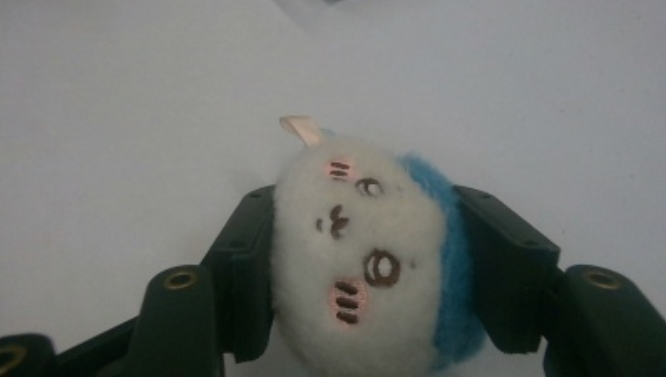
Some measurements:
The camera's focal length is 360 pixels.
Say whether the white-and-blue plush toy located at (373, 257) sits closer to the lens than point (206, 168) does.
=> Yes.
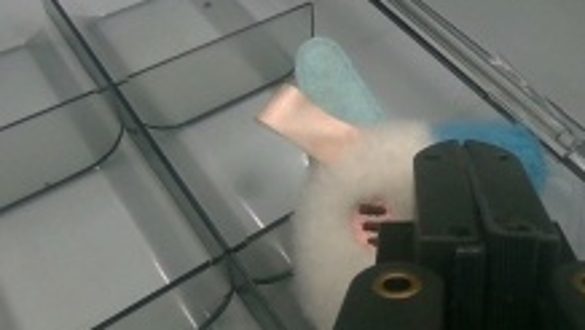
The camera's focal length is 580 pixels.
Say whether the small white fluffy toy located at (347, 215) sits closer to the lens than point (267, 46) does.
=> Yes.
